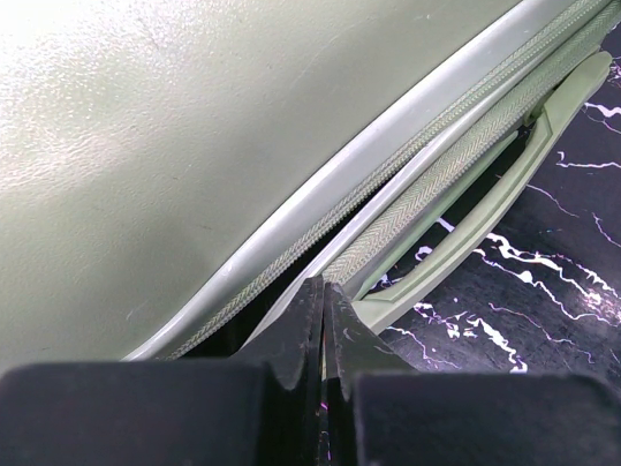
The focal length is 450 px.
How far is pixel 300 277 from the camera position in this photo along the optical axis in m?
0.145

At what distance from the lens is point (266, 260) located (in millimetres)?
135

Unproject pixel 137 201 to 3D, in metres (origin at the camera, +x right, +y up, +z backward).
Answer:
(-0.038, 0.007, -0.100)

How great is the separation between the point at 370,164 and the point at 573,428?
11.7 cm

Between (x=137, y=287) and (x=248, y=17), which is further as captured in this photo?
(x=137, y=287)

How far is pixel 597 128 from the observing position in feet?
0.920

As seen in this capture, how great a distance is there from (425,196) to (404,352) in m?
0.088

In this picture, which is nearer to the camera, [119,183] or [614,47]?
[119,183]

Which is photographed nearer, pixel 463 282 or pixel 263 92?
pixel 263 92

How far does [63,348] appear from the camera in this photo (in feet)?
0.374

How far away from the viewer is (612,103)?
28.5 centimetres

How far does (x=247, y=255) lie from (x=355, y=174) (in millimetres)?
42

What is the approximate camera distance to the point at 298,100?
10.8 cm

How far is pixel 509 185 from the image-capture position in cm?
20.1

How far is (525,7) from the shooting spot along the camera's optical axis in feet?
0.489

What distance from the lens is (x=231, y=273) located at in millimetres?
130

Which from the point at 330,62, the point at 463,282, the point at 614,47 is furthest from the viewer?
the point at 614,47

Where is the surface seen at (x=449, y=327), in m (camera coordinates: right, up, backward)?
(0.079, -0.053, -0.249)

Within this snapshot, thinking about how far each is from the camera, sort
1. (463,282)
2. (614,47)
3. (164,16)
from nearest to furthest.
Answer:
(164,16) → (463,282) → (614,47)

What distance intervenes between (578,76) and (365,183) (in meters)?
0.138

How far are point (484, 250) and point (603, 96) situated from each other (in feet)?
0.455

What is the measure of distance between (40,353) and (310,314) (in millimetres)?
66

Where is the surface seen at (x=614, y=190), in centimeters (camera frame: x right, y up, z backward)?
(18.6, 2.6, -26.3)
